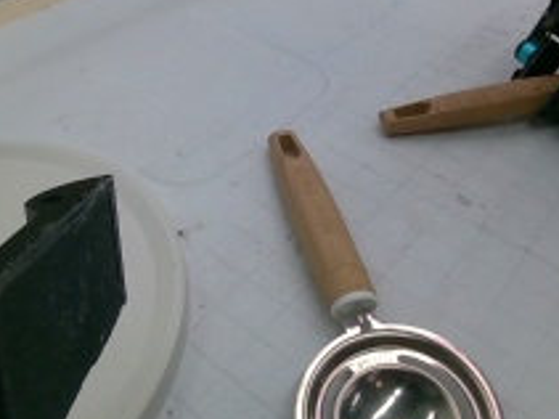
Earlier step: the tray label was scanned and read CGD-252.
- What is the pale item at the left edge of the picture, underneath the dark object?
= A white plate
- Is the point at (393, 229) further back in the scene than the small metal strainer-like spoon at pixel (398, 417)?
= yep
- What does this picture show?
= A wooden-handled metal utensil lies on a pale surface with faint grid lines, beside a white plate holding a dark angular object, with another wooden handle at the upper right.
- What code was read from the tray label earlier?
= CGD-252
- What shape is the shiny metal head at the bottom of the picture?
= It is round.
